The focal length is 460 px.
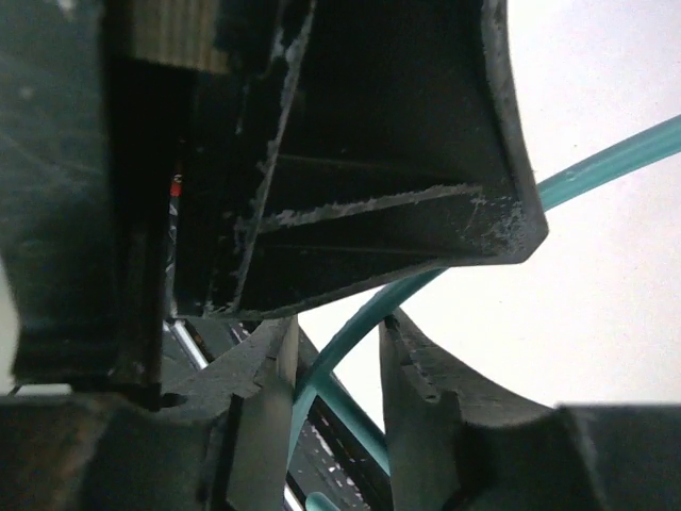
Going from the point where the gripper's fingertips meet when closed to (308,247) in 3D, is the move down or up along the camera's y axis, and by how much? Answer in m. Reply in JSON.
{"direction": "up", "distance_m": 0.018}

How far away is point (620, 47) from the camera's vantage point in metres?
0.33

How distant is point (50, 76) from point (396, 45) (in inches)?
1.75

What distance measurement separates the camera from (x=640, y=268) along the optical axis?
318 millimetres

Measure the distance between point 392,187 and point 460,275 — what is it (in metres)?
0.29

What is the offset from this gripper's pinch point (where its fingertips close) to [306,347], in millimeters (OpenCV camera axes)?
(-28, 60, 235)

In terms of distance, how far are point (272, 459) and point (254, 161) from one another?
0.05 metres

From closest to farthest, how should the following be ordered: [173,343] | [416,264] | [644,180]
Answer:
[416,264] → [644,180] → [173,343]

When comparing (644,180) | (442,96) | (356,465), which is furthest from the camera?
(356,465)

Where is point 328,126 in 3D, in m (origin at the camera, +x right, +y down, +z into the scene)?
(-0.002, -0.020, 0.071)

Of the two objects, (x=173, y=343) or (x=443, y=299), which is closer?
(x=443, y=299)

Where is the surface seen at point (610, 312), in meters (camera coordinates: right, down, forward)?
(0.191, 0.040, 0.322)

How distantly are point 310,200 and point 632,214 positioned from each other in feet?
1.08

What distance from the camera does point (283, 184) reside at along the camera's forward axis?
0.233 feet

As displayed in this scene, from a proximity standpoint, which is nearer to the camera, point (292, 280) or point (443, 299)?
point (292, 280)

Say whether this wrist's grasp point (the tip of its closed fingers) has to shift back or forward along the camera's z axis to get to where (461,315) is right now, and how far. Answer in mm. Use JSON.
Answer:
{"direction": "forward", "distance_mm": 202}

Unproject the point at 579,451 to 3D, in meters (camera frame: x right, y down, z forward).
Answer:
(0.017, 0.014, 0.031)

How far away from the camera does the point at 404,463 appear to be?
0.08 metres

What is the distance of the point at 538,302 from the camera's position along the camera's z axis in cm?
33.6

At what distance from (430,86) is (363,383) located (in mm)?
324

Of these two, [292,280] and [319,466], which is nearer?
[292,280]

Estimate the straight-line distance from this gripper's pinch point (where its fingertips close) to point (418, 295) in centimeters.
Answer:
22.2

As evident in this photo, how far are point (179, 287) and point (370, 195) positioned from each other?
0.03 m

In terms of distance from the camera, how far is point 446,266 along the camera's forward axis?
0.338 ft

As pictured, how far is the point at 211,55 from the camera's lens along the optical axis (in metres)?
0.04

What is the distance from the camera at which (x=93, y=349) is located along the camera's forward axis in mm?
56

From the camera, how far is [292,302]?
8.4cm
